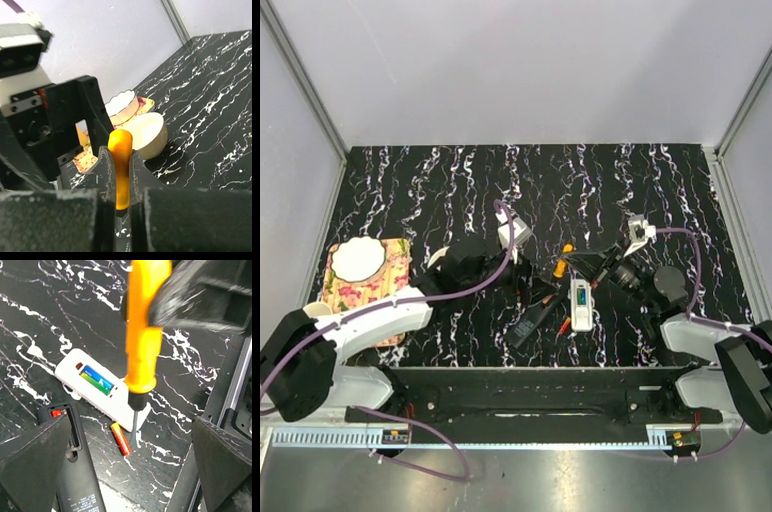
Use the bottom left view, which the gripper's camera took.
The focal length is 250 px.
How much further along its pointing direction must the tool tip go to reach the level of the black remote seen at (78, 483) (metres)? Number only.
Answer: 0.013
Quick one: lateral offset from the jaws to the white remote control seen at (88, 384) (metres)? Number only. Count left as positive.
Answer: +0.054
Along the gripper's pointing direction, how far is the fingertip plane from the orange-handled screwdriver seen at (143, 320) (metres)? Number only.
Answer: 0.020
Find the left/right offset of the loose red-and-yellow battery seen at (120, 439) relative to the tips of the gripper. I need it in metres. Number only. Use signs: + is left.
Answer: +0.014
You're trying to reach the black remote seen at (78, 483). Move left or right?
Answer: left
Compute the distance along the gripper's forward axis from the finger tips to the loose red-and-yellow battery seen at (120, 439). I need it in metres. Number only.
Answer: 0.073
How far left or right of the fingertips is the orange-handled screwdriver seen at (143, 320) (metres)? Number only. Count left as positive.
Answer: -0.007
